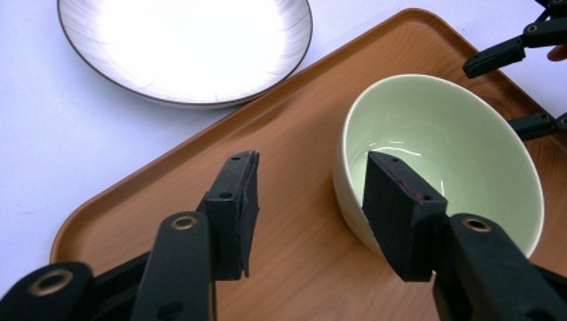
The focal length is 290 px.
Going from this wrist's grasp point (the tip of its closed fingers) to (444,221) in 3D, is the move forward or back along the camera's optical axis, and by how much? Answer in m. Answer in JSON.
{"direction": "back", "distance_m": 0.039}

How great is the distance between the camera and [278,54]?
0.24 meters

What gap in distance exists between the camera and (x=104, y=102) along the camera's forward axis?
20.6 cm

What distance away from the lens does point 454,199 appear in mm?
212

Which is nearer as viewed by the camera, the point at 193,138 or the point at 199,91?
the point at 193,138

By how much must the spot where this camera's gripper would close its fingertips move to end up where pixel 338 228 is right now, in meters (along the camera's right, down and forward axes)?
(0.029, 0.045, 0.092)

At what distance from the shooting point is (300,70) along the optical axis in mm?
252

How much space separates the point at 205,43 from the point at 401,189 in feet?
0.69

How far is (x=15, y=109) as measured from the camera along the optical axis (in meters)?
0.19

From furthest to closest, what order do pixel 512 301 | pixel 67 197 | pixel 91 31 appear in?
pixel 91 31, pixel 67 197, pixel 512 301

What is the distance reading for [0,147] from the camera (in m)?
0.18

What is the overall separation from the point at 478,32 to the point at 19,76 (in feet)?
1.41

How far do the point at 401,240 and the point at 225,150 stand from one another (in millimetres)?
151

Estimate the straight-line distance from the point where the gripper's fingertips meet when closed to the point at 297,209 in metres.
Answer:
0.10

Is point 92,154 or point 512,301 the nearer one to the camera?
point 512,301

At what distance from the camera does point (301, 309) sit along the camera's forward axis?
0.18 m

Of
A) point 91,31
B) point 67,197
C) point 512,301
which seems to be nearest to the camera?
point 512,301

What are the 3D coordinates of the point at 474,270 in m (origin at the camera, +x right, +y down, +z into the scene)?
(0.037, 0.021, 0.056)

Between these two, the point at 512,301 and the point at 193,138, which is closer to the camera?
the point at 512,301

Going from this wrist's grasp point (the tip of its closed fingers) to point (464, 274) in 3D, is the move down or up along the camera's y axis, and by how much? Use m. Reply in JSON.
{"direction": "down", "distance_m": 0.021}

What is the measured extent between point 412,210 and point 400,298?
150 millimetres

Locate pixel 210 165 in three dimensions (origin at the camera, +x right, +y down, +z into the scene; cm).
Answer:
(-5.1, 0.3, 20.2)

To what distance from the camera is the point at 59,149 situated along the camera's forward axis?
0.616 feet

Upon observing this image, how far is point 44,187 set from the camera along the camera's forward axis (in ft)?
0.58

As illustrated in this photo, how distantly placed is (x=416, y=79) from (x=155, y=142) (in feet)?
0.59

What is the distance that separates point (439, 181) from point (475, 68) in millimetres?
98

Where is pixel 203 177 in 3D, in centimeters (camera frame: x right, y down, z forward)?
(-5.4, 1.1, 19.8)
